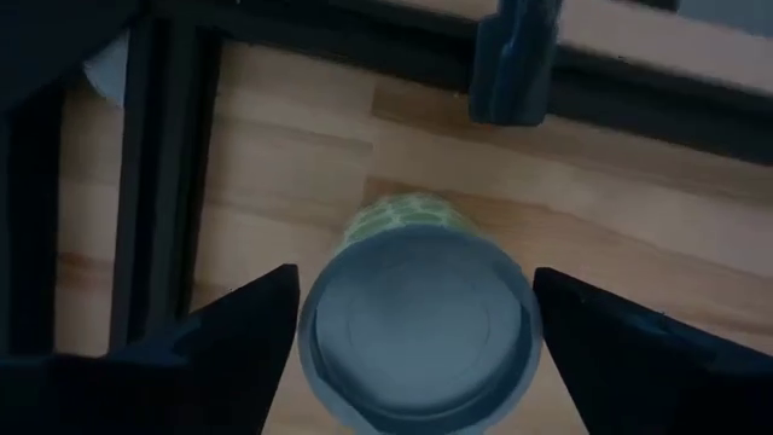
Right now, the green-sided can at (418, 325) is 0.011 m from the gripper tips.
